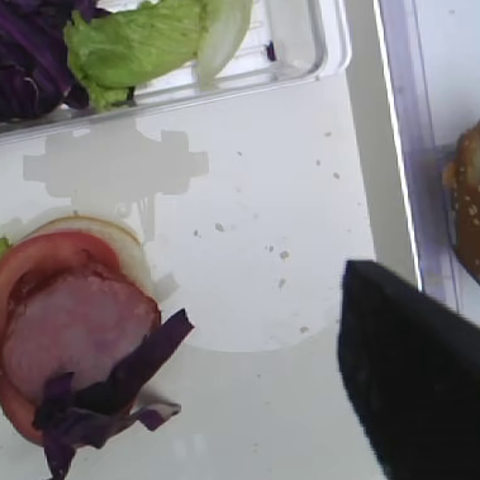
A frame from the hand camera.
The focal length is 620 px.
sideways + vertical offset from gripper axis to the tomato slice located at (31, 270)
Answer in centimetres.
left 5.0 centimetres / down 6.5 centimetres

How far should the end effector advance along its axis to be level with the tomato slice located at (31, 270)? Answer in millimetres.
approx. 121 millimetres

